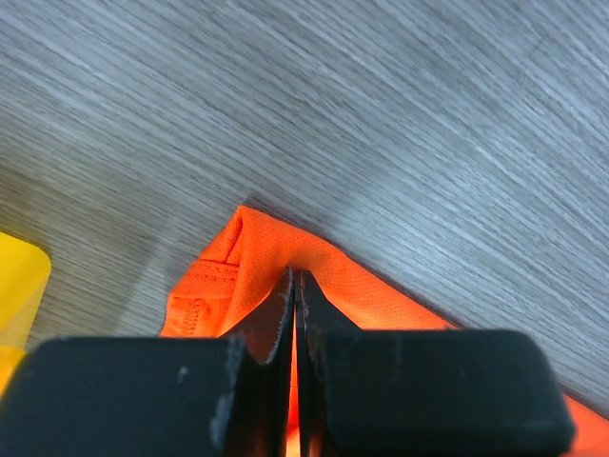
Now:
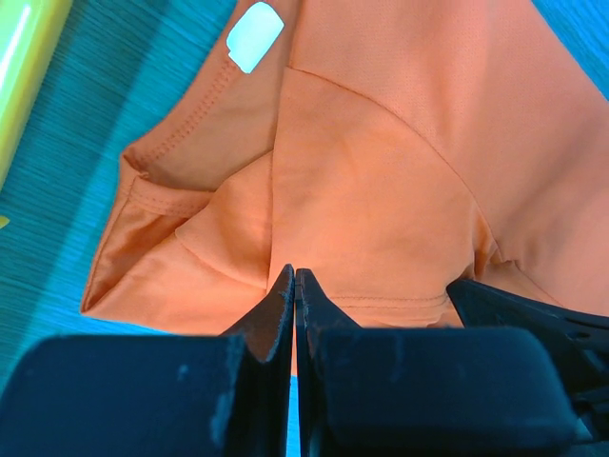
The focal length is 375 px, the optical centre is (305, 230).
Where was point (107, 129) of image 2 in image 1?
hidden
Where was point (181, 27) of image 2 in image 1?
hidden
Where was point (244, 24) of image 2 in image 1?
hidden
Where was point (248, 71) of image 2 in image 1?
hidden
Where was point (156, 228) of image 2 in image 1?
out of view
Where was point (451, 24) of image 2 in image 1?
hidden
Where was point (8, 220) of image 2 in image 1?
out of view
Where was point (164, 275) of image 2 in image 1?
out of view
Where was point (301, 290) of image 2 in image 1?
on the gripper
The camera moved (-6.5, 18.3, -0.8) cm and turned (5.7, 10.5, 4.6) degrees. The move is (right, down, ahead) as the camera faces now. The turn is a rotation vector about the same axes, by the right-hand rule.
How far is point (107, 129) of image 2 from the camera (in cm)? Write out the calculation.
Match in image 1: hidden, so can't triangulate
Depth by eye ≈ 17.0 cm
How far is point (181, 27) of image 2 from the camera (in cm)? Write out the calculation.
Match in image 1: hidden, so can't triangulate
Depth by eye ≈ 16.1 cm
